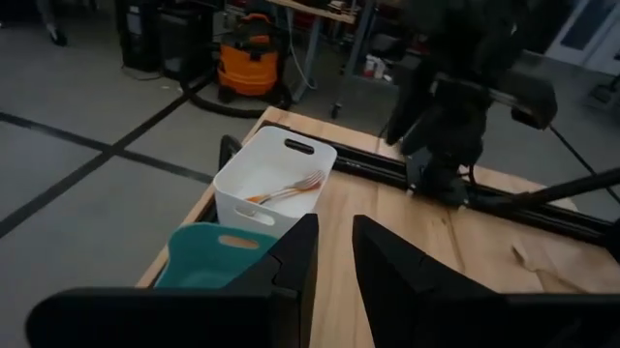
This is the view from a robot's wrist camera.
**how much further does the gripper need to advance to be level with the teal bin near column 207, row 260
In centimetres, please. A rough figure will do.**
23 centimetres

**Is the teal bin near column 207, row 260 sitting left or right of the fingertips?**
left

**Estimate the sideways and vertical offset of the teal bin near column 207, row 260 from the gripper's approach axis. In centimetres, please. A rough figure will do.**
14 centimetres to the left and 17 centimetres down

